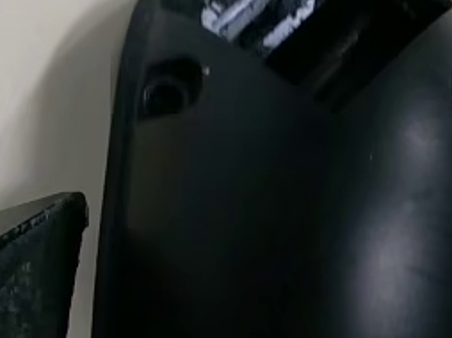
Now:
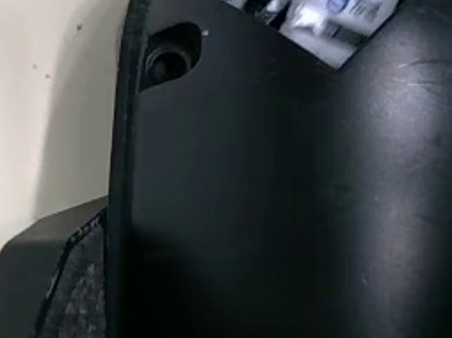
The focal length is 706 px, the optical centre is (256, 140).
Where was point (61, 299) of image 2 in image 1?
on the gripper
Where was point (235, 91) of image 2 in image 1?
moved
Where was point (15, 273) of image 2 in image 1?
on the gripper
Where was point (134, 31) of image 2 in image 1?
on the gripper
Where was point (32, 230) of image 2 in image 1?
on the gripper
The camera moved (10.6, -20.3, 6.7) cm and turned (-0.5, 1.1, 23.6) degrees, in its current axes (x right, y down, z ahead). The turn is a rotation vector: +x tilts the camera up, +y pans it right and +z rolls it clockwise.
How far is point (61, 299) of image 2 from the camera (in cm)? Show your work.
In image 1: it moves with the camera, so can't triangulate
Depth by eye: about 6.7 cm
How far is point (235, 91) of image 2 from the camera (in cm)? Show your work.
In image 1: it moved, so can't triangulate
Depth by eye: about 8.6 cm
